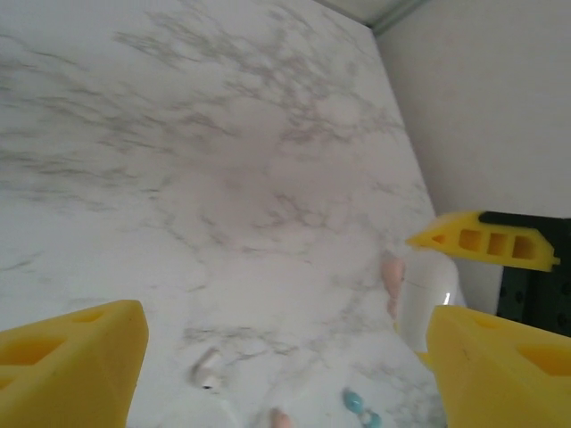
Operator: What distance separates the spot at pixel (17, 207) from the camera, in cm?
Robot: Looks like 23.1 cm.
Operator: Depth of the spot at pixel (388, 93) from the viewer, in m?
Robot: Around 0.706 m.
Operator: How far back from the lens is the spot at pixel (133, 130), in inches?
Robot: The depth is 12.0 in.
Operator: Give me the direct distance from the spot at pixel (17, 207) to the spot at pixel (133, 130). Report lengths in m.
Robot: It's about 0.110 m.
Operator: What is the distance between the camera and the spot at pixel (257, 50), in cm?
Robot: Around 45.4 cm.
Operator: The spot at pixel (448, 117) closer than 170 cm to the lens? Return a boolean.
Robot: true
